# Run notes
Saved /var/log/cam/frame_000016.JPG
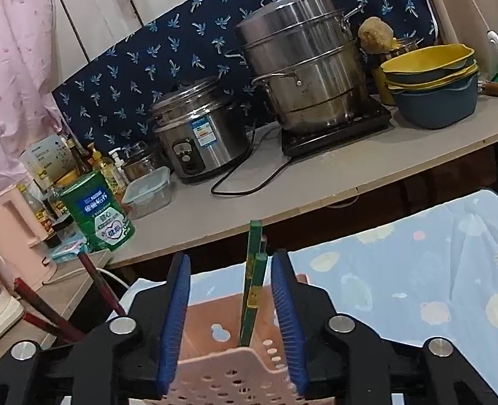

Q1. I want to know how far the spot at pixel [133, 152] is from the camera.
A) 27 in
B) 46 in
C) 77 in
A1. B)

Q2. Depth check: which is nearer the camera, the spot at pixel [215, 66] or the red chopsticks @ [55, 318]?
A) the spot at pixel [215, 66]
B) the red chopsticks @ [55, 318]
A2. B)

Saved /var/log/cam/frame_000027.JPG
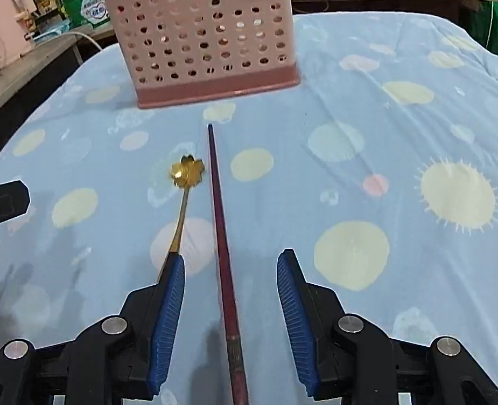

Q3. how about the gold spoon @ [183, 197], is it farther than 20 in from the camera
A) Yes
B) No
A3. B)

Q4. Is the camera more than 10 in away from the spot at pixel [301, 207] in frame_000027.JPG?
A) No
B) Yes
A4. A)

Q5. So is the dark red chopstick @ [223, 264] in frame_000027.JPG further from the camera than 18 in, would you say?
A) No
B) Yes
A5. A)

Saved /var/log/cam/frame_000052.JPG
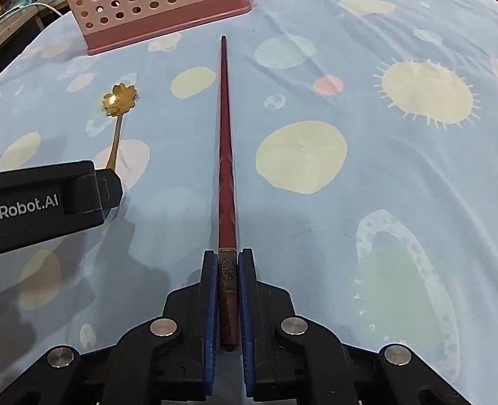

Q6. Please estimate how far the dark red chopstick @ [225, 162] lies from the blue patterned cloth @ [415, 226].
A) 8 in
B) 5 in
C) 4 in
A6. C)

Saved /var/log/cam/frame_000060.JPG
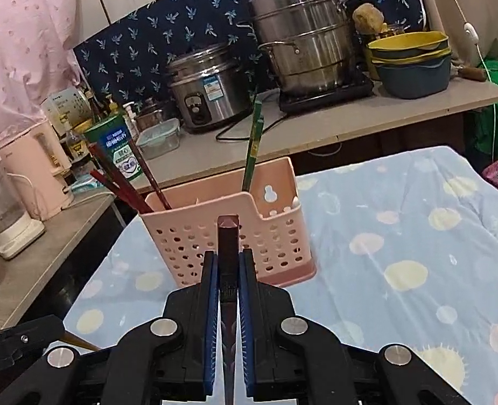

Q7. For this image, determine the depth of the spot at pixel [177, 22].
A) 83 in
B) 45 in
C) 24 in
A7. B)

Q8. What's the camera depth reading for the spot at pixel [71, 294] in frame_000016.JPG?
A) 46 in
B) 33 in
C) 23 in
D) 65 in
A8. C)

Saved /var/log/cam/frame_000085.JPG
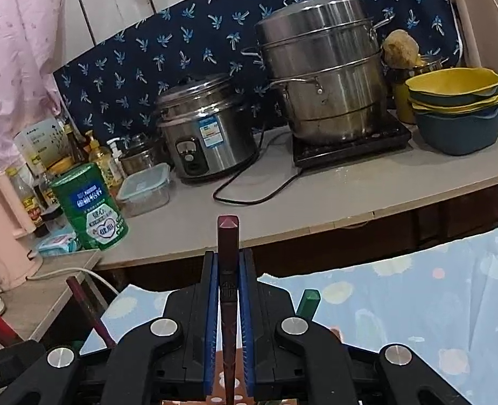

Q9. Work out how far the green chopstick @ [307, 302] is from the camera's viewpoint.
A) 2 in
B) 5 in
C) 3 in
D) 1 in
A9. B)

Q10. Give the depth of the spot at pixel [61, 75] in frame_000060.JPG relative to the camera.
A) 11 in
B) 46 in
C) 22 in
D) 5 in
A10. B)

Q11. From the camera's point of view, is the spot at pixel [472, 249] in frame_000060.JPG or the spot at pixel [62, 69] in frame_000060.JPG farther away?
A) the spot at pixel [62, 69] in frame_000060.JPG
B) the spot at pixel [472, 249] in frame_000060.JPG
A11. A)

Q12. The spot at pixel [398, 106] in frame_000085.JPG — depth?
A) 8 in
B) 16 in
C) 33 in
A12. C)

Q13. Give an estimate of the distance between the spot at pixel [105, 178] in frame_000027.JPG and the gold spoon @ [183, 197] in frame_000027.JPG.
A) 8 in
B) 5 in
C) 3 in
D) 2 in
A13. C)

